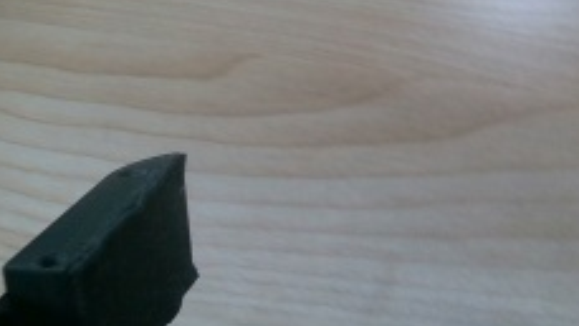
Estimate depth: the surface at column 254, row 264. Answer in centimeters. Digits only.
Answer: 14
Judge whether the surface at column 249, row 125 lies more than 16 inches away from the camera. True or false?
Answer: false
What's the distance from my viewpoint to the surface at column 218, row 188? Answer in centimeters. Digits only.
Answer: 16
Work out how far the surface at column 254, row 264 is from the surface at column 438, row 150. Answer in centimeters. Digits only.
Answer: 6
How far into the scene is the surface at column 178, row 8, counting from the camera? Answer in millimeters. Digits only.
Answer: 203
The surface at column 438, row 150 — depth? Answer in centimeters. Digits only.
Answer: 15
